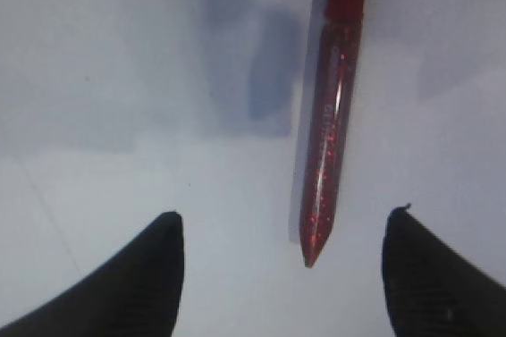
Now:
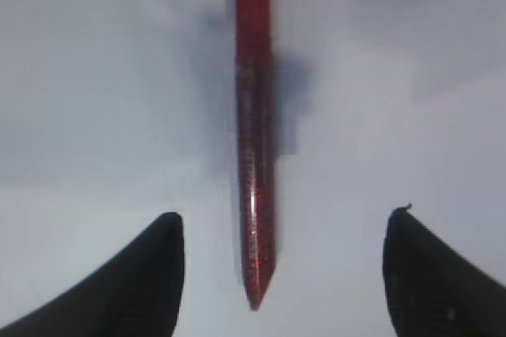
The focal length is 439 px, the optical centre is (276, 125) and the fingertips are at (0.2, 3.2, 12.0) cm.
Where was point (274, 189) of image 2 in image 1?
[343, 150]
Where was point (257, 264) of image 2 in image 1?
[316, 222]
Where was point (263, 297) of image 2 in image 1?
[318, 254]
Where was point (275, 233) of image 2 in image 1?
[336, 193]
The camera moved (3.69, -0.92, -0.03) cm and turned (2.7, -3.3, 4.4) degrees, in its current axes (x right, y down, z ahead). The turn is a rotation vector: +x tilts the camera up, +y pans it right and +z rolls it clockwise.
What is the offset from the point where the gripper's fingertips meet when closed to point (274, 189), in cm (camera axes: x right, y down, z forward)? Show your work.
Same point in image 1: (343, 150)
Lens distortion: small
Without the rotation = (343, 150) rotated by (-2.7, 3.3, -4.4) degrees = (372, 165)
Disparity in x = 372 - 274 = 98 px
Pixels from centre = 372 - 276 = 96 px
Depth = (focal length * move right - pixels from centre * move ahead) / disparity = (439 * 3.69 - 96 * (-0.03)) / 98 = (1619.91 - (-2.88)) / 98 = 1622.79 / 98 = 16.6 cm
Right of the camera = (x - centre x) * depth / focal length = (274 - 276) * 16.6 / 439 = -0.1 cm
Down from the camera = (y - centre y) * depth / focal length = (189 - 125) * 16.6 / 439 = 2.4 cm
From the fingertips = (right, down, depth) - fingertips = (-0.1, 2.4, 16.6) - (0.2, 3.2, 12.0) = (-0.3, -0.8, 4.6) cm
Between the fingers? no
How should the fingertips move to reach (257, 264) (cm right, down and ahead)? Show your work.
Same point in image 1: (316, 222)
Lens distortion: small
Without the rotation = (316, 222) rotated by (-2.7, 3.3, -4.4) degrees = (351, 240)
Disparity in x = 351 - 257 = 94 px
Pixels from centre = 351 - 276 = 75 px
Depth = (focal length * move right - pixels from centre * move ahead) / disparity = (439 * 3.69 - 75 * (-0.03)) / 94 = (1619.91 - (-2.25)) / 94 = 1622.16 / 94 = 17.3 cm
Right of the camera = (x - centre x) * depth / focal length = (257 - 276) * 17.3 / 439 = -0.7 cm
Down from the camera = (y - centre y) * depth / focal length = (264 - 125) * 17.3 / 439 = 5.5 cm
From the fingertips = (right, down, depth) - fingertips = (-0.7, 5.5, 17.3) - (0.2, 3.2, 12.0) = (-0.9, 2.3, 5.3) cm
Between the fingers? no
